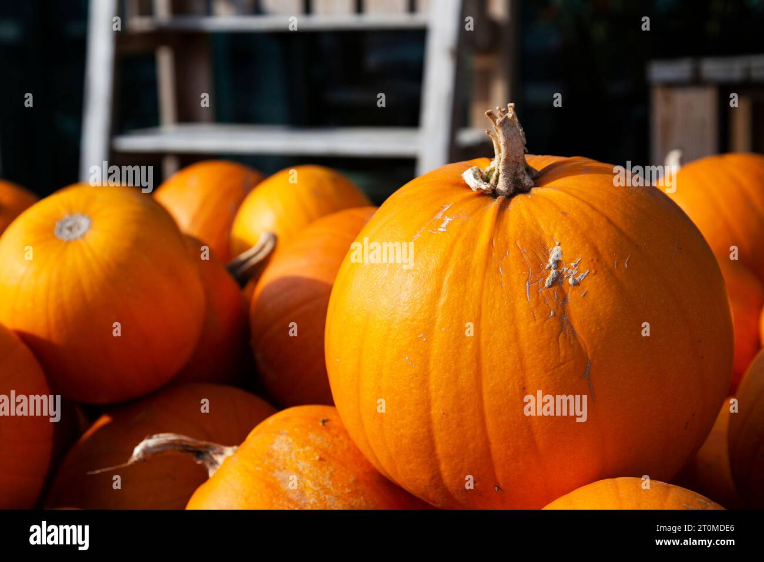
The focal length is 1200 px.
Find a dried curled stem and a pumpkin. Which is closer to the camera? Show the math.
Dried curled stem: at (176, 445), depth ≈ 86.9 cm
Pumpkin: at (526, 330), depth ≈ 78.0 cm
Depths: 78.0 < 86.9
Closer to the camera: pumpkin
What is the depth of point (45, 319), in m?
0.964
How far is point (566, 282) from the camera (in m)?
0.782
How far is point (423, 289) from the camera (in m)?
0.800
